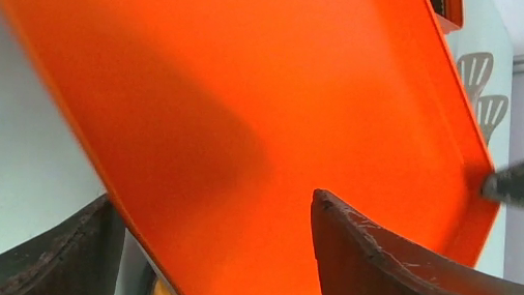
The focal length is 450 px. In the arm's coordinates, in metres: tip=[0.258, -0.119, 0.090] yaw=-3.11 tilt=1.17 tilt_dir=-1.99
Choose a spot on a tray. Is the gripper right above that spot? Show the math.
Tray: at (224, 23)
Going straight down, the gripper lands at: (209, 201)
Gap right in the picture ≈ 0.010 m
Gap up in the picture ≈ 0.066 m
Picture right, in the arm's axes = (cos(yaw), sin(yaw)) = (cos(-3.11), sin(-3.11)) = (-1.000, -0.032)
Picture up, in the arm's axes = (-sin(yaw), cos(yaw)) = (0.032, -1.000)
Move = gap right * picture right + gap up * picture up = 0.010 * (-1.000, -0.032) + 0.066 * (0.032, -1.000) = (-0.008, -0.066) m
Goal = tip + move = (0.258, -0.119) + (-0.008, -0.066) = (0.250, -0.185) m
Length of the move = sqrt((-0.008)^2 + (-0.066)^2) = 0.066 m
Lined up (within 0.02 m)? 0.066 >= 0.02, so no
